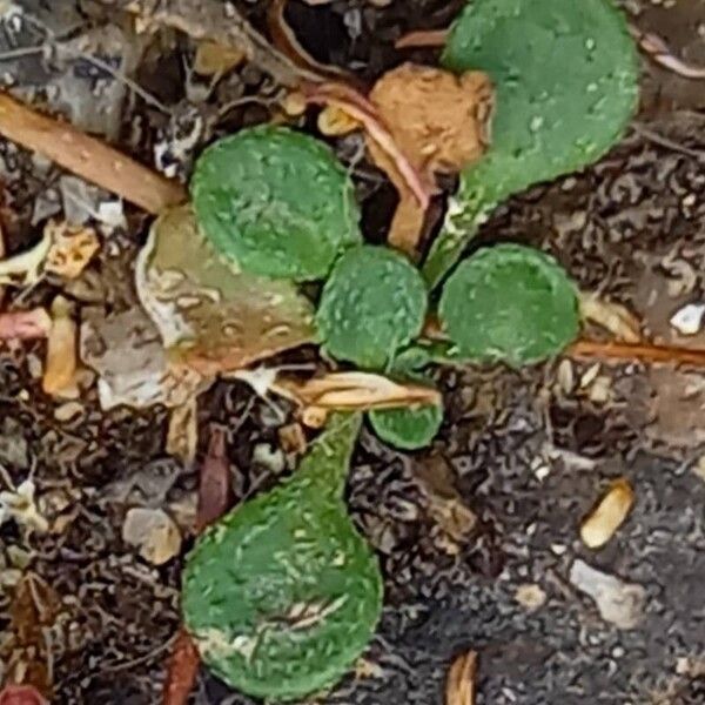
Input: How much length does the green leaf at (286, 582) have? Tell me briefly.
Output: About 1.1 centimetres, I think.
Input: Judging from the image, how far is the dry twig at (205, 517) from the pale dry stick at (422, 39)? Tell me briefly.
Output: I get 2.0 centimetres.
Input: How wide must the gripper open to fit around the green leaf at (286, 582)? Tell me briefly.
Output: The green leaf at (286, 582): about 0.7 centimetres.
